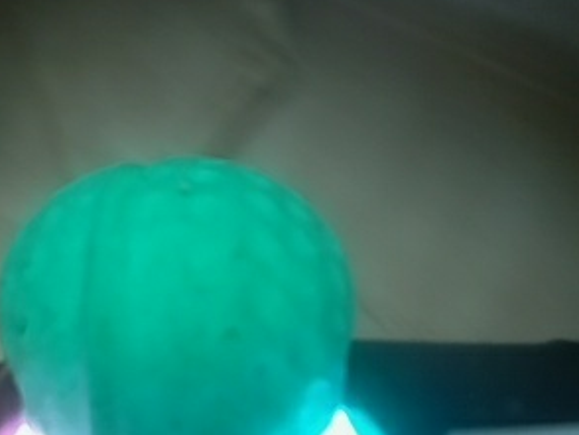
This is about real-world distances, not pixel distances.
The segment joining point <272, 56> and point <438, 97> has a length of 3.6 centimetres.
Point <554, 215> is at a depth of 15.2 centimetres.
The camera sees point <540, 296> at a depth of 15.2 centimetres.
Point <379, 205> lies at roughly 14.6 centimetres from the camera.
From the viewpoint of this photo, point <438, 97> is 14.6 centimetres away.
As far as I can tell, point <495, 71> is 14.4 centimetres from the camera.
Relative to the camera, point <272, 56> sits at a depth of 14.3 centimetres.
The camera sees point <351, 103> at a depth of 14.5 centimetres.
